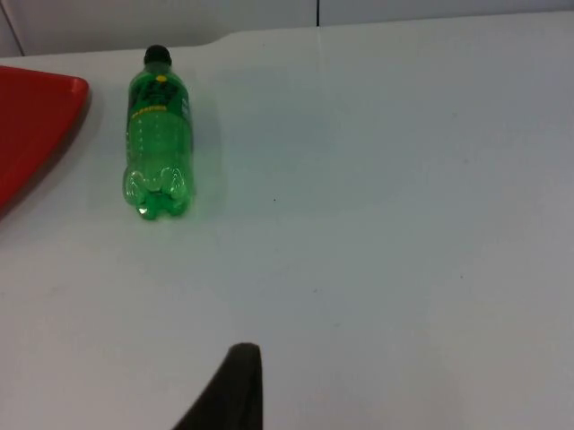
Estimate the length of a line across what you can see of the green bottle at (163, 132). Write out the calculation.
Real size: about 6.1 cm
Endpoints: (126, 132), (191, 132)
Size in pixels = 191 - 126 = 65 px
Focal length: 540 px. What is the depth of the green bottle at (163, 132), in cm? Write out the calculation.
Depth = focal length * real size / size in pixels = 540 * 6.1 / 65 = 50.7 cm
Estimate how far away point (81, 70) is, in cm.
68.3
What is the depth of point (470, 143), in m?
0.569
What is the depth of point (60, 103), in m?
0.627
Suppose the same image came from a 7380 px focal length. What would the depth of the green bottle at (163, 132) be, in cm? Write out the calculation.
Depth = focal length * real size / size in pixels = 7380 * 6.1 / 65 = 692.6 cm
